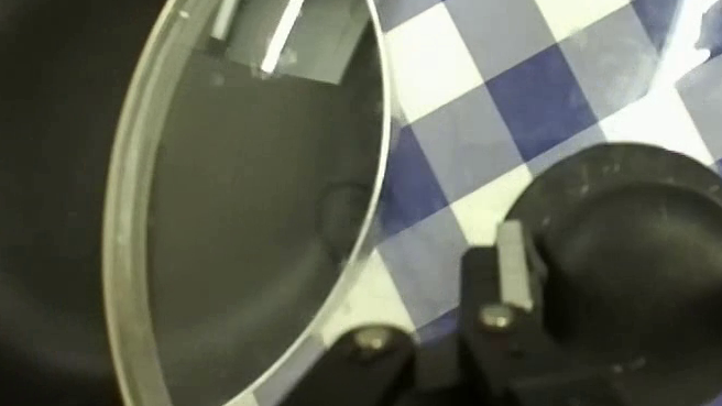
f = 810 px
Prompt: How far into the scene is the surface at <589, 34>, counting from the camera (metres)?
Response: 0.378

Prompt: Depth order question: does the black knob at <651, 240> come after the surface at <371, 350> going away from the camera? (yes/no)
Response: Yes

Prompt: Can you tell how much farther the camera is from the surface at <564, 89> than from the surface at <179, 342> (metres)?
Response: 0.163

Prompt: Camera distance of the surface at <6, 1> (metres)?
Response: 0.408

